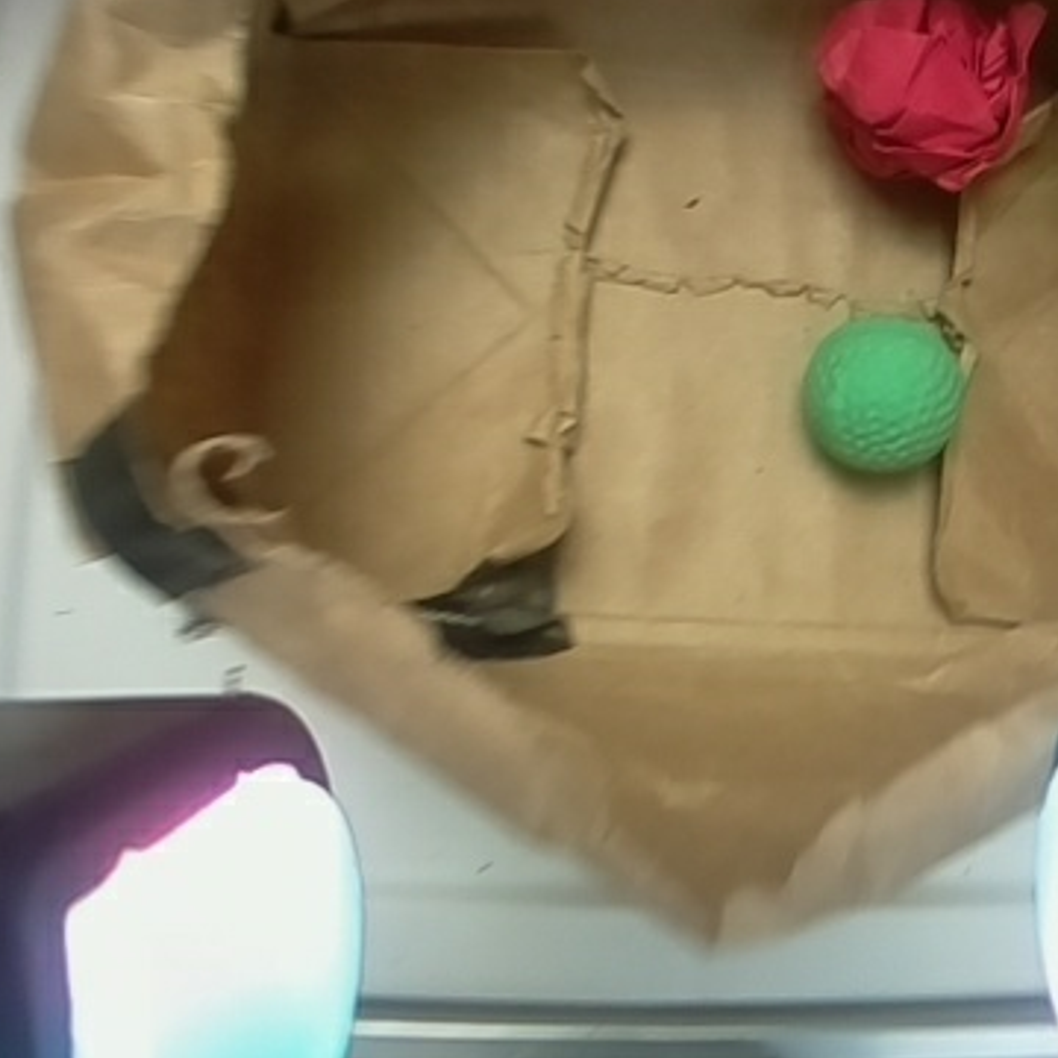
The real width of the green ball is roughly 4 centimetres.
